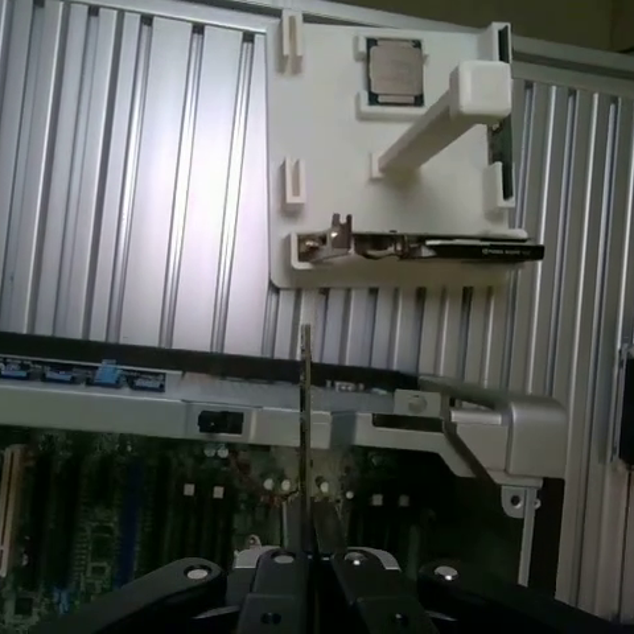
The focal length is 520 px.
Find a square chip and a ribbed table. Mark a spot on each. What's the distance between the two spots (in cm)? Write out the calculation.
Square chip: at (392, 69), depth ≈ 39.8 cm
Ribbed table: at (114, 172), depth ≈ 39.1 cm
Offset in the image plane ≈ 22.7 cm
Depth offset = 39.8 - 39.1 = 0.7 cm
Distance = √(offset in the image plane² + depth offset²) = √(22.7² + 0.7²) = 22.7 cm
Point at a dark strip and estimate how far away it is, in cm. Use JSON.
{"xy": [481, 247], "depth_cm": 34.3}
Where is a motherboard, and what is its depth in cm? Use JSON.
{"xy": [114, 543], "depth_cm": 37.1}
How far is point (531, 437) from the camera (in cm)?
25.0
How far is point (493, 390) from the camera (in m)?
0.273
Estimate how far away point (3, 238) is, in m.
0.379
